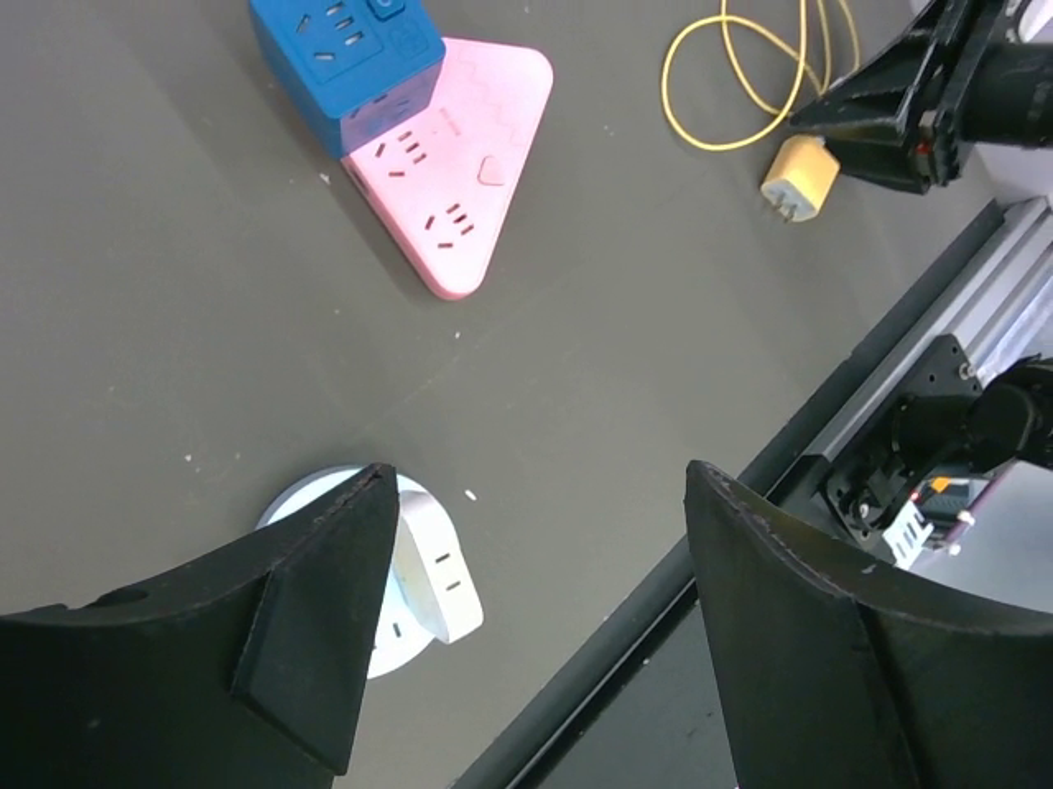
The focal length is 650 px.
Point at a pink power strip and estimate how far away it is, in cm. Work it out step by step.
Position in the image: (440, 176)
Opposite edges: (402, 249), (476, 41)
Size in the image = √((476 − 402)² + (249 − 41)²) = 221 px
Actual size ≈ 11.1 cm
Depth = focal length × actual size ÷ size in the image = 650 × 11.1 ÷ 221 = 32.6 cm
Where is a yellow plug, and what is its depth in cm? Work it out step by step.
Position in the image: (798, 181)
Opposite edges: (774, 164), (828, 192)
Size in the image = √((828 − 774)² + (192 − 164)²) = 61 px
Actual size ≈ 4.4 cm
Depth = focal length × actual size ÷ size in the image = 650 × 4.4 ÷ 61 = 46.9 cm
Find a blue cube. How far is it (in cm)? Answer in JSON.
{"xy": [356, 64], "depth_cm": 25.3}
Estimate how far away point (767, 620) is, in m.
0.09
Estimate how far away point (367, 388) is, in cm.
33.8
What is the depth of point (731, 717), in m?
0.11
